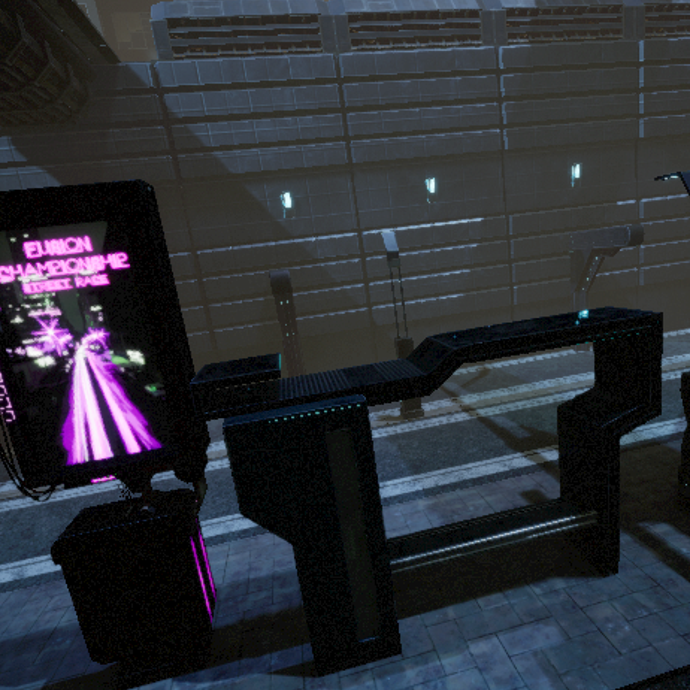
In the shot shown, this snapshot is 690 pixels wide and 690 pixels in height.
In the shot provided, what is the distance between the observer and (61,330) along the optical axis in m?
5.65

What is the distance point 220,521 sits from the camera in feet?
33.2

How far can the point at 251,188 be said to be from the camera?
17729mm

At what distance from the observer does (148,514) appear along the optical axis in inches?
234

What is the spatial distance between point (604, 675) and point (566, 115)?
19411 millimetres

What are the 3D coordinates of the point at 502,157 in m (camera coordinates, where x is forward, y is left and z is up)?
(18.72, -6.28, 7.34)

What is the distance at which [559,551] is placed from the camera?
7.25 m

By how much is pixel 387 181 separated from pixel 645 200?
11.1m

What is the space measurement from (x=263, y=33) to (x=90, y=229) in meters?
15.3

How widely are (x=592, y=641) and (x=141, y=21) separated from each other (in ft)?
121

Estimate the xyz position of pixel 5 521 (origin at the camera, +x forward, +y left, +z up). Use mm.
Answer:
(11883, 7931, -4214)

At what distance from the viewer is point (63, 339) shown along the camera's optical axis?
566 centimetres

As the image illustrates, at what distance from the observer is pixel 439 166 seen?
1839 centimetres

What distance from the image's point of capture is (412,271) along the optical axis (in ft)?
61.2

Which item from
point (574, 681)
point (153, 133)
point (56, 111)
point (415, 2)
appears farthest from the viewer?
point (415, 2)

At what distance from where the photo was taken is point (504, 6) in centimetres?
1814

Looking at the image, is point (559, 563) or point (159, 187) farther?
point (159, 187)

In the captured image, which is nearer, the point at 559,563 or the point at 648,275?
the point at 559,563

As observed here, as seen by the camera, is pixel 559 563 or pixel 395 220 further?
pixel 395 220

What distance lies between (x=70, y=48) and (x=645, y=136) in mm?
20393

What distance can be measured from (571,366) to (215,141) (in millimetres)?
15099

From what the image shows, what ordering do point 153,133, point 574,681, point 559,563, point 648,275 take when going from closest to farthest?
point 574,681 → point 559,563 → point 153,133 → point 648,275

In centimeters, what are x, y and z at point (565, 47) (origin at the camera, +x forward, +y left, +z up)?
(1807, -844, 1128)
